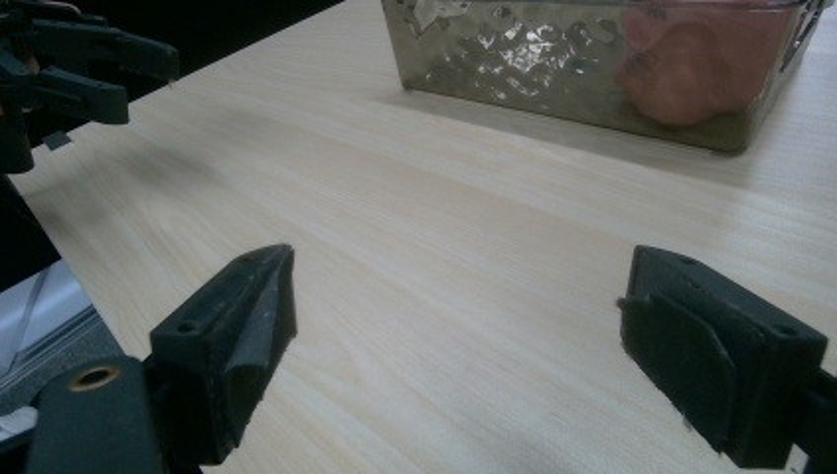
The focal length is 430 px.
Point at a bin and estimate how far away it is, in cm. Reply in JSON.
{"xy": [514, 60], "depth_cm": 28.2}
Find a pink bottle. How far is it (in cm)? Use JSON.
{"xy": [691, 68], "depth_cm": 21.4}
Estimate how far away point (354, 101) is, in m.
0.379
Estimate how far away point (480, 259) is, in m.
0.213
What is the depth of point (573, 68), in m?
0.258
